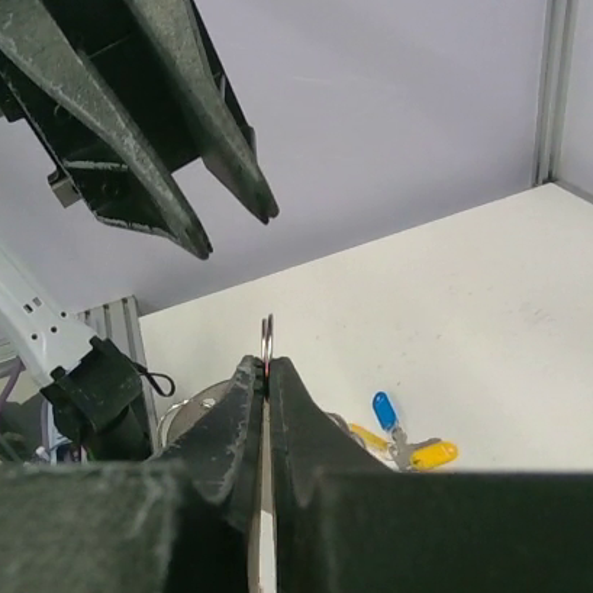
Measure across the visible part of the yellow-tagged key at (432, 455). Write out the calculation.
Physical size ≈ 4.7 cm
Edge pixels: (410, 464), (455, 448)
Apparent size = √((455 - 410)² + (464 - 448)²) = 48 px
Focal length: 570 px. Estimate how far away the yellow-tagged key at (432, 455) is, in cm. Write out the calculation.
Depth = focal length · physical size / apparent size = 570 · 4.7 / 48 = 55.8 cm
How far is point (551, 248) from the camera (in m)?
0.778
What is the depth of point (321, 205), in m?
0.886
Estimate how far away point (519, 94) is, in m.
0.879
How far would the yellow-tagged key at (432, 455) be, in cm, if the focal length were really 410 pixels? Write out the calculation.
Depth = focal length · physical size / apparent size = 410 · 4.7 / 48 = 40.1 cm
